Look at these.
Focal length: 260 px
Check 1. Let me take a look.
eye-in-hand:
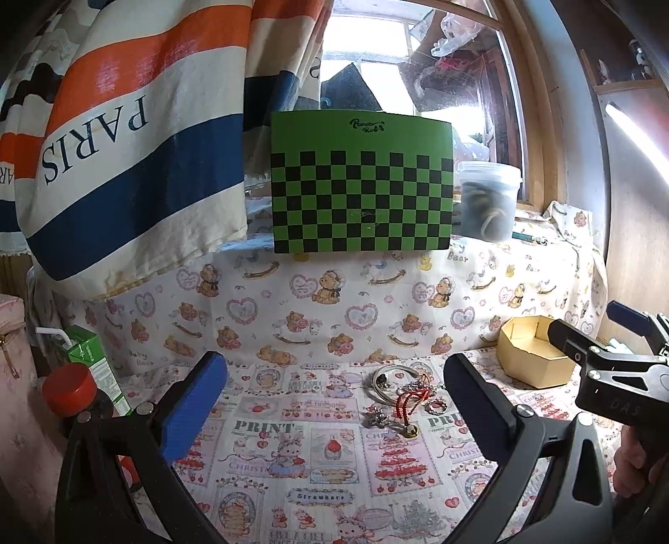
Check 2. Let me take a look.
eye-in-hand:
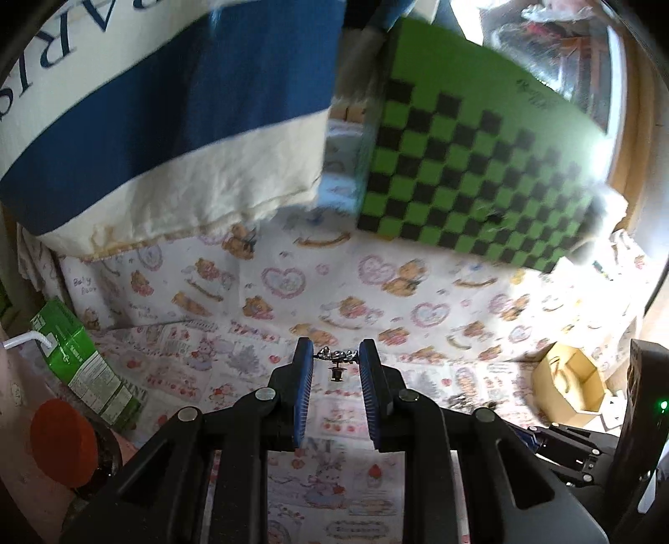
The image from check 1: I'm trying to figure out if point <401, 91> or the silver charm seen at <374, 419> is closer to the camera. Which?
the silver charm seen at <374, 419>
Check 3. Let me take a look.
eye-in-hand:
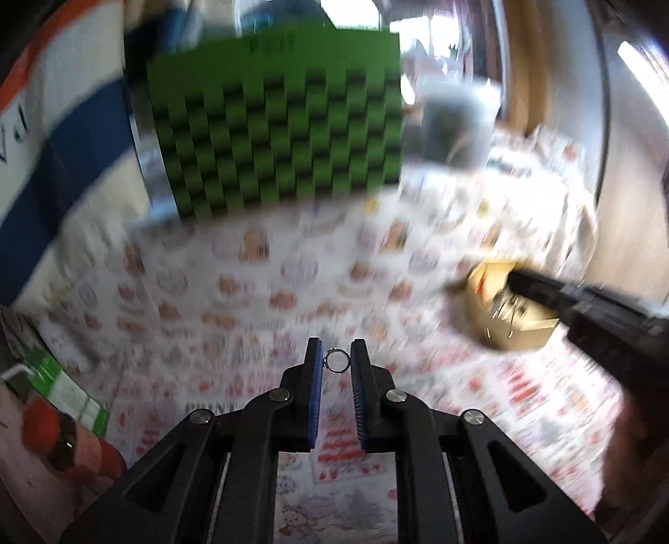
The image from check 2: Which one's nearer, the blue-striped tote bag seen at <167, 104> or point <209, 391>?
the blue-striped tote bag seen at <167, 104>
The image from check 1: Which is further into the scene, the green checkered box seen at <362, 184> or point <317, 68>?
point <317, 68>
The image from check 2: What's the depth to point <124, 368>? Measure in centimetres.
18.4 centimetres
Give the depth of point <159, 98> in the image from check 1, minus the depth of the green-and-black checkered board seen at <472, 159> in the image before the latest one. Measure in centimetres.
2.9 centimetres
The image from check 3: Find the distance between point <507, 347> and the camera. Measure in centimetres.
21.2 centimetres
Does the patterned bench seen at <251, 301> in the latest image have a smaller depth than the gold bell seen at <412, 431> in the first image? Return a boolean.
false
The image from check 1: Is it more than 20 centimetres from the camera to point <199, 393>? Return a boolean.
false
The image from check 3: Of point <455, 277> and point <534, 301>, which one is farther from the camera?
point <455, 277>
